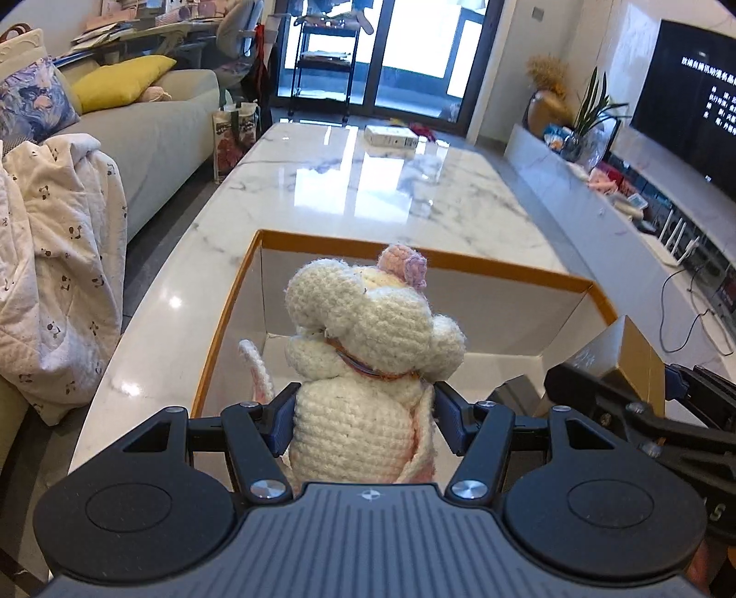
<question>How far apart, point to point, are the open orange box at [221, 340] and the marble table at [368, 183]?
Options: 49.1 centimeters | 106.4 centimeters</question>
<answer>49.1 centimeters</answer>
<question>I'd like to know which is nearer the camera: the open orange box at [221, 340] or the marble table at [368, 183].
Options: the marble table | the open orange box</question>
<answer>the open orange box</answer>
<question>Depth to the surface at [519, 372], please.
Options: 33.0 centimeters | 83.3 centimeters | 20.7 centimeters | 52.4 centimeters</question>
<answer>33.0 centimeters</answer>
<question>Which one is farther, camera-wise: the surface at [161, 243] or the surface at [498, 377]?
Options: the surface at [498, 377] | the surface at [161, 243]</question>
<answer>the surface at [161, 243]</answer>
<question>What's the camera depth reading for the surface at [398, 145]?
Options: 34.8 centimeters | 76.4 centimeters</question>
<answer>76.4 centimeters</answer>
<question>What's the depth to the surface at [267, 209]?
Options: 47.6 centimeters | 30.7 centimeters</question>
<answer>47.6 centimeters</answer>
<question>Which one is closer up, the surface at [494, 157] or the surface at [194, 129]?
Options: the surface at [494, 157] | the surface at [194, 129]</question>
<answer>the surface at [194, 129]</answer>
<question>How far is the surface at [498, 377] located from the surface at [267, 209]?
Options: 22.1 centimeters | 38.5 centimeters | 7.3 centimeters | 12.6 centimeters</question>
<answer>38.5 centimeters</answer>
